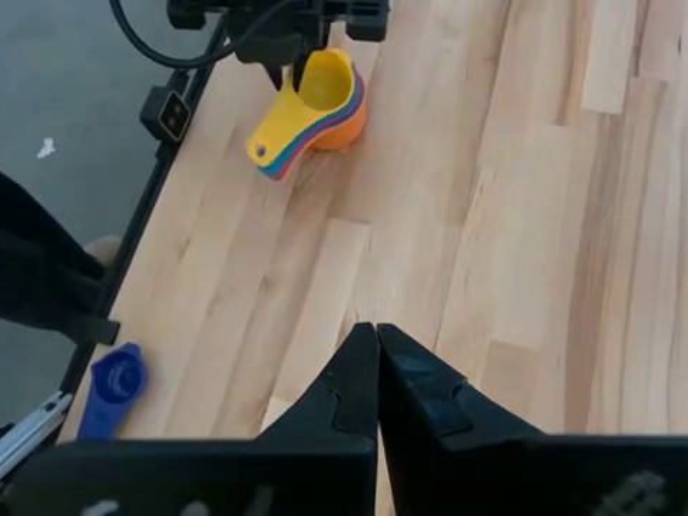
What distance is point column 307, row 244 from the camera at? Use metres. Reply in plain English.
The camera is separated from point column 307, row 244 by 0.485 m.
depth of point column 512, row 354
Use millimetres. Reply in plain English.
The camera sees point column 512, row 354 at a depth of 430 mm.
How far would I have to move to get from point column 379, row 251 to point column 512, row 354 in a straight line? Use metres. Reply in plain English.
The distance from point column 379, row 251 to point column 512, row 354 is 0.160 m.
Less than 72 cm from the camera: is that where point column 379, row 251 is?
Yes
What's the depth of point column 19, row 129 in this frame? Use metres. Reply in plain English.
In this image, the depth of point column 19, row 129 is roughly 1.635 m.
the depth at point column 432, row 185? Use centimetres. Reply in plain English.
Point column 432, row 185 appears at a camera distance of 49.1 cm.
